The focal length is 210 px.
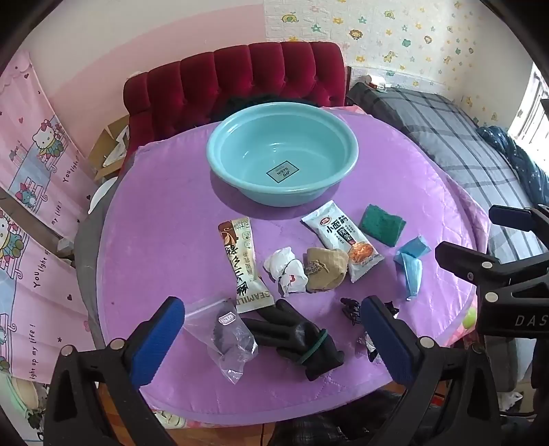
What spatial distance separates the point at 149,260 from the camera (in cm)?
33.9

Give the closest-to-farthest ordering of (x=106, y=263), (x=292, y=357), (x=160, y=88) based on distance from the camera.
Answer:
(x=292, y=357)
(x=106, y=263)
(x=160, y=88)

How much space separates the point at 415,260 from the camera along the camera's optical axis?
28.4 cm

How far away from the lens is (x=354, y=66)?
3.133 ft

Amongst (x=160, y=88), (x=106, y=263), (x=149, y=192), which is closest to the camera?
(x=106, y=263)

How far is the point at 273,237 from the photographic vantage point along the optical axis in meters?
0.354

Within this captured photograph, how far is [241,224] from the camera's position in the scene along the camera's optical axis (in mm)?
353

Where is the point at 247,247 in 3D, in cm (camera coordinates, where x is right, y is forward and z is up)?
(-3.6, 32.5, -1.6)

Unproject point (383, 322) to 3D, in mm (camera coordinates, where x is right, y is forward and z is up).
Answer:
(52, 82, -39)

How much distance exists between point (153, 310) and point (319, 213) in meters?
0.329

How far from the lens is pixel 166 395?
23.2 centimetres

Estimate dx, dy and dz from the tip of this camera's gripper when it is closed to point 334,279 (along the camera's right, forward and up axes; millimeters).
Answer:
(86, 140, -21)

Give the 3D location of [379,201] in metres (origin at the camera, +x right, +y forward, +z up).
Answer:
(0.213, 0.370, 0.069)

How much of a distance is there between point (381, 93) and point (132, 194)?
55.34 inches

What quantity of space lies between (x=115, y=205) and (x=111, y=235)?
3.33 inches

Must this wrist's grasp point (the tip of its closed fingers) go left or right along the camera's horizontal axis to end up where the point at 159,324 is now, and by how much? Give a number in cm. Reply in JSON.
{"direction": "left", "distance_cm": 5.2}

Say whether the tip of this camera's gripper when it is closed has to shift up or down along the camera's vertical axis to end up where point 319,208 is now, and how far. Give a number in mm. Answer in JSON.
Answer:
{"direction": "up", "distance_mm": 85}

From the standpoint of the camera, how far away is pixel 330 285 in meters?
0.279

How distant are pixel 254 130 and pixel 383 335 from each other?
448 mm

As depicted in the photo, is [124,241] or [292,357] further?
[124,241]

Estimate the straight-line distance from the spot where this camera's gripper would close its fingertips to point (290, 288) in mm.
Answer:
153

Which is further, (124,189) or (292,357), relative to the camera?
(124,189)

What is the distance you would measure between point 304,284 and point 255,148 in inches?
12.46

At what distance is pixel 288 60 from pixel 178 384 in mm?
1307

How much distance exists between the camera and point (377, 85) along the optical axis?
984 mm

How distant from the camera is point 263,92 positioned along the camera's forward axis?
927 mm

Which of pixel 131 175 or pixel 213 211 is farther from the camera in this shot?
pixel 131 175
